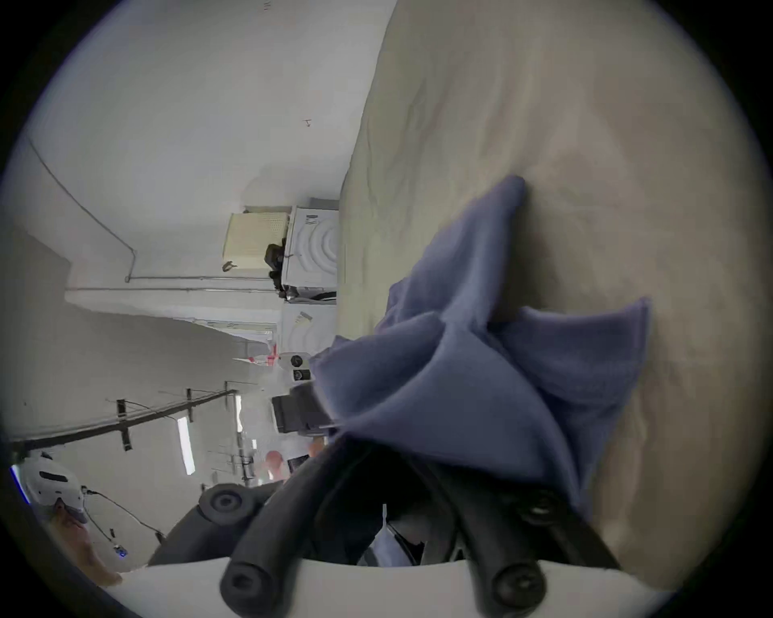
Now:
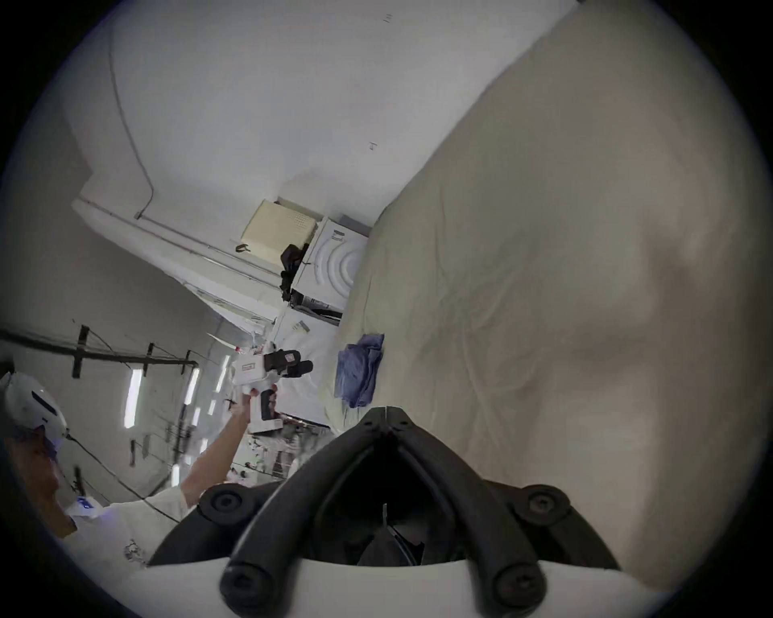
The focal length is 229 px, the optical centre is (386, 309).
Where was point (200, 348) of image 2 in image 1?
[235, 375]
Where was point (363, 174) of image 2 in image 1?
[311, 152]
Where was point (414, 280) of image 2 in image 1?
[364, 224]
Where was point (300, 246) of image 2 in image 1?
[279, 243]
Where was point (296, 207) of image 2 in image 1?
[265, 208]
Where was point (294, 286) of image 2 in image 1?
[284, 282]
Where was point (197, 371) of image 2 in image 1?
[239, 397]
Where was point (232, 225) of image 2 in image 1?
[213, 249]
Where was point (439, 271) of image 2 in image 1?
[375, 201]
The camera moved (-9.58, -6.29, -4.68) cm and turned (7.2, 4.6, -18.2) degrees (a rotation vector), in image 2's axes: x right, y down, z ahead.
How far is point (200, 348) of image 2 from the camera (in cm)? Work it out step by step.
In image 1: (235, 375)
Lens distortion: too large to triangulate
Depth ≈ 475.5 cm
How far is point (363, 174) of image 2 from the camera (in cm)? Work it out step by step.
In image 1: (311, 152)
Lens distortion: too large to triangulate
Depth ≈ 117.3 cm
